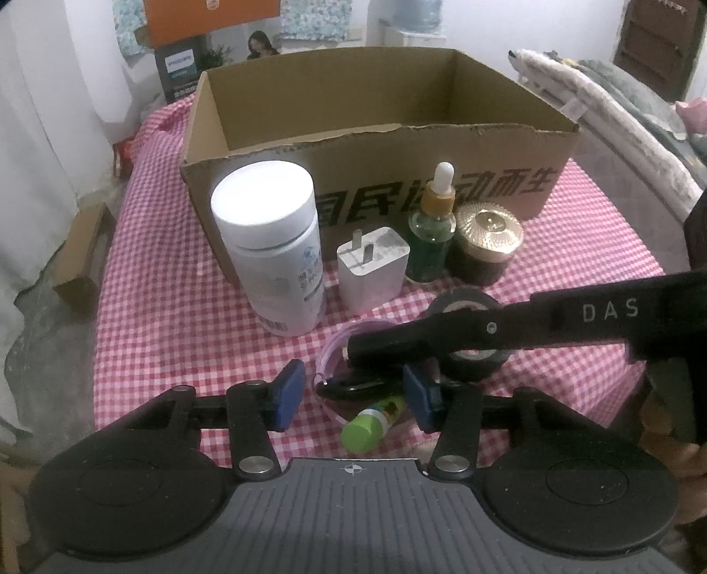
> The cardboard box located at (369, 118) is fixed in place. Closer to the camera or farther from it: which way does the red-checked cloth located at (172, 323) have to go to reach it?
farther
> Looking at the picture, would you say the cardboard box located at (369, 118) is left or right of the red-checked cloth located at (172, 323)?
right
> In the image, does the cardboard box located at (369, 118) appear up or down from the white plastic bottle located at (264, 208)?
up
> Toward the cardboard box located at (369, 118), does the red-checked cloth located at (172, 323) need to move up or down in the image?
up
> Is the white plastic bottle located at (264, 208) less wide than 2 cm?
no
